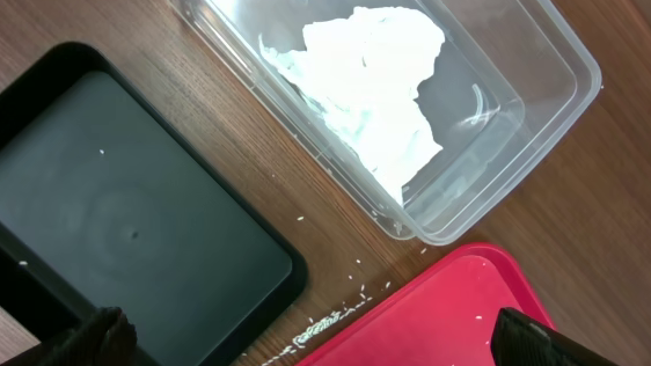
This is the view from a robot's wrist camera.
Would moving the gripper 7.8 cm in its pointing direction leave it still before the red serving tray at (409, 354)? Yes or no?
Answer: yes
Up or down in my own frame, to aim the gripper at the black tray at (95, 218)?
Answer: down
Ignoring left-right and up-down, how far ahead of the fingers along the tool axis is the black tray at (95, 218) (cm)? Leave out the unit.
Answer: 20.6
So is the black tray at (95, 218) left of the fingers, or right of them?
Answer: left
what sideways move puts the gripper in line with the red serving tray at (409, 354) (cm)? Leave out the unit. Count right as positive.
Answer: 9.3
